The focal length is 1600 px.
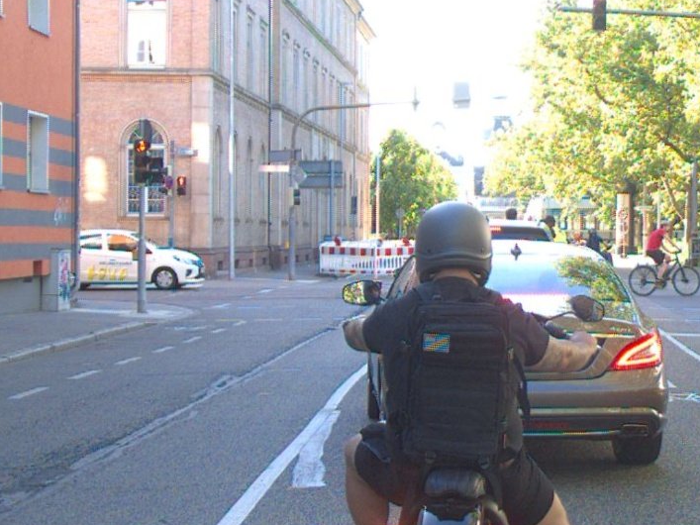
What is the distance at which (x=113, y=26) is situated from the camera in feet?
161

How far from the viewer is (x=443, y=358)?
4.87 meters

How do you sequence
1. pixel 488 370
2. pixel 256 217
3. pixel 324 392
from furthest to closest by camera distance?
pixel 256 217 → pixel 324 392 → pixel 488 370

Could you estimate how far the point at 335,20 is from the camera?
8027 centimetres

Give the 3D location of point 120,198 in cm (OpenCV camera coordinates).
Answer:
(-685, -185, 4921)

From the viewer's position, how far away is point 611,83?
76.8 metres

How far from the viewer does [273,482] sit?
10.0 m

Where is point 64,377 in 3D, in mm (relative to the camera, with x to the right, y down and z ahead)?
(-3040, 1180, 17733)

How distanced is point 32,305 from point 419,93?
2454 centimetres

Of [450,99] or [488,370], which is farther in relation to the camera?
[450,99]

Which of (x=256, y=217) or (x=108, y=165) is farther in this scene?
(x=256, y=217)

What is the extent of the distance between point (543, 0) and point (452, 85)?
2463 cm

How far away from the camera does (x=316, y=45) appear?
72747 millimetres

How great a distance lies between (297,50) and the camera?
6671 centimetres

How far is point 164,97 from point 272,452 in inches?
1510

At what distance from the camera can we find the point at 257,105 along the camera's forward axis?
5785 cm

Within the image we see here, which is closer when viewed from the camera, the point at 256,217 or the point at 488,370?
the point at 488,370

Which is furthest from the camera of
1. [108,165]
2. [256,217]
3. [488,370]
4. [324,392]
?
[256,217]

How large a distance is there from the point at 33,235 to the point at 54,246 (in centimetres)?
144

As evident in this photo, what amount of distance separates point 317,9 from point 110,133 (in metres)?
25.9

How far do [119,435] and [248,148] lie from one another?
43.3 meters

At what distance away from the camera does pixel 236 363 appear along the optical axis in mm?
19507

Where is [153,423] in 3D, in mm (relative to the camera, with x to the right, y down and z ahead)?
(-1602, 1268, 13545)
